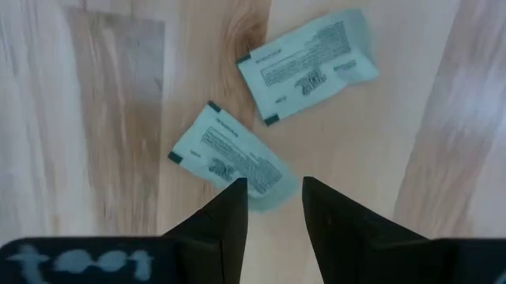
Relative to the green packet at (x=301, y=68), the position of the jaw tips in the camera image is lower.
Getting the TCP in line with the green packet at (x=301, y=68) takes 10 mm right and 48 mm up.
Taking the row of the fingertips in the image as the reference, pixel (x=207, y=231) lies below it.
